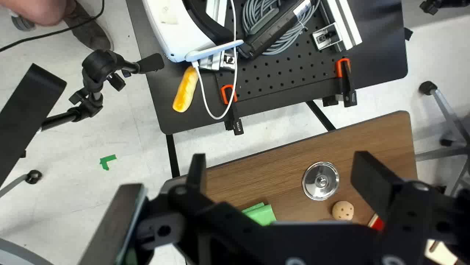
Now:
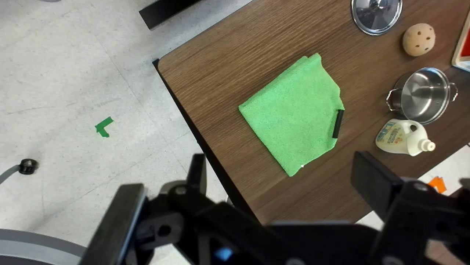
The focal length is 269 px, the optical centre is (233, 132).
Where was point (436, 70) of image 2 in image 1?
hidden
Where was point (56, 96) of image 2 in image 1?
[77, 126]
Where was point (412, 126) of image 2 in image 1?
out of view
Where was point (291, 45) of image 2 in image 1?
[256, 193]
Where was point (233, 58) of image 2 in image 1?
[214, 192]
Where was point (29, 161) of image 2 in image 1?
[37, 174]
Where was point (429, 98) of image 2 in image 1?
hidden
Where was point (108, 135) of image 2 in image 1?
[108, 169]
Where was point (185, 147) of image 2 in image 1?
hidden
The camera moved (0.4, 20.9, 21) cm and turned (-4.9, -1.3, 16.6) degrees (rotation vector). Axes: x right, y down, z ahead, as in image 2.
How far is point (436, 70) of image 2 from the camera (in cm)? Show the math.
Match in image 1: hidden, so can't triangulate
Estimated depth ≈ 46.9 cm
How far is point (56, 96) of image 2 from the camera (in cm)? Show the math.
Match in image 1: (77, 126)
Lens distortion: small
Without the rotation = (77, 126) rotated by (4.9, 1.3, -16.6) degrees = (87, 147)
Parallax in y = 147 − 96 = 51 px
Pixels from centre = 147 − 132 = 15 px
Depth = (focal length × move down − pixels from centre × move ahead) ÷ parallax = (269 × 20.9 − 15 × 21) ÷ 51 = (5622.1 − 315) ÷ 51 = 5307.1 ÷ 51 = 104.1 cm
